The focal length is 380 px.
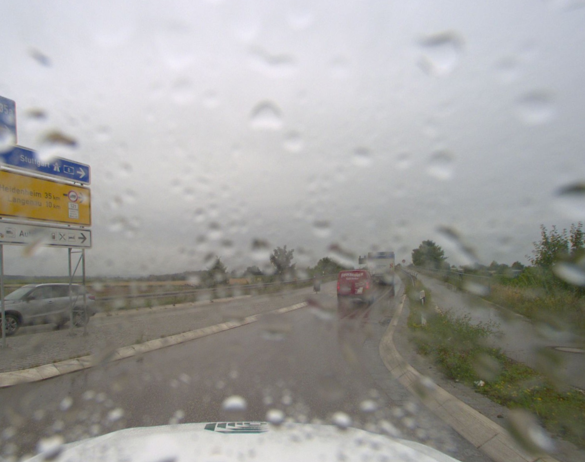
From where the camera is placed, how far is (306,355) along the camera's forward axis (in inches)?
302

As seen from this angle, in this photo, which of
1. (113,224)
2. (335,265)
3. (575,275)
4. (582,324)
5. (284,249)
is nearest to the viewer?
(113,224)

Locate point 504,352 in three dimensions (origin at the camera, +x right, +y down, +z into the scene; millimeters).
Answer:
(3627, 2142, 7169)

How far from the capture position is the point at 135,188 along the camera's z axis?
31.2ft

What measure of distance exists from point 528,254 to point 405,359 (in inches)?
665

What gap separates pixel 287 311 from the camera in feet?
58.1

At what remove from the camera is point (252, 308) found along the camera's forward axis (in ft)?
55.9

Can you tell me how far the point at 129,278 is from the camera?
29.9 feet

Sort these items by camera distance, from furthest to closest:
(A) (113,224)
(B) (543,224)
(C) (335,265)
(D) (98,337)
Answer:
(C) (335,265) > (B) (543,224) > (A) (113,224) > (D) (98,337)

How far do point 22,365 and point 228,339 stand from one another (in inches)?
206

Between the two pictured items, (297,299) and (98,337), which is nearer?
(98,337)

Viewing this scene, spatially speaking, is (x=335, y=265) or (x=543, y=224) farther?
(x=335, y=265)

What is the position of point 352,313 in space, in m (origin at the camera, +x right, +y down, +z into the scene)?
(3.22, 4.63, 21.90)

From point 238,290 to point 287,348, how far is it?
22.8 metres

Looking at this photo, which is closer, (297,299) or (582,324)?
(582,324)

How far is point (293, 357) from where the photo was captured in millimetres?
7529

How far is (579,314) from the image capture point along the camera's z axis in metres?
10.5

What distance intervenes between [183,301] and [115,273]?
1510 cm

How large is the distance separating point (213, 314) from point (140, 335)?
6.43 metres

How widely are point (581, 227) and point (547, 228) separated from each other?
1.23 m

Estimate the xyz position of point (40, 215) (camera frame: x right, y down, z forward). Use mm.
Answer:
(-5691, -380, 7859)

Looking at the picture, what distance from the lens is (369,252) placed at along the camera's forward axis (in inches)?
1657

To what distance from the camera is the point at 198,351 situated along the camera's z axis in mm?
7917
